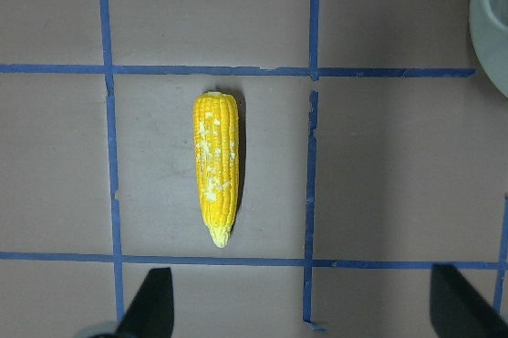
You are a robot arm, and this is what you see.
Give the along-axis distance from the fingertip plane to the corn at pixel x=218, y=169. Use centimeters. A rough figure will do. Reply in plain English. The approach depth from the fingertips to the corn at pixel x=218, y=169 is about 31 cm.
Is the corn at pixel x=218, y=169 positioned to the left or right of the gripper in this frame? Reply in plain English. Compared with the jaws, the corn at pixel x=218, y=169 is off to the left.
